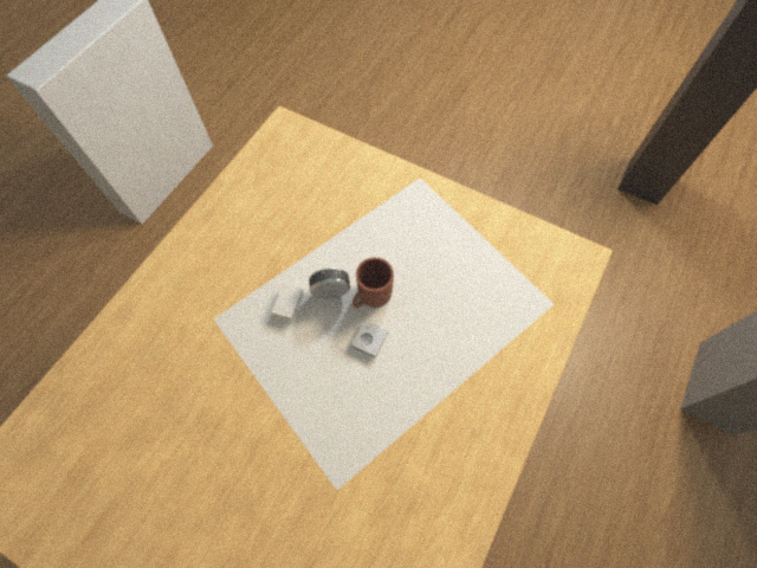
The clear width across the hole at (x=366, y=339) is 2.7 cm.
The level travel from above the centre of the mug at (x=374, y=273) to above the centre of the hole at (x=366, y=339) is 11.3 cm.
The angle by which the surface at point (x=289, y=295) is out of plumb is 90 degrees.
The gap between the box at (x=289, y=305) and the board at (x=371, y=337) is 13.7 cm.
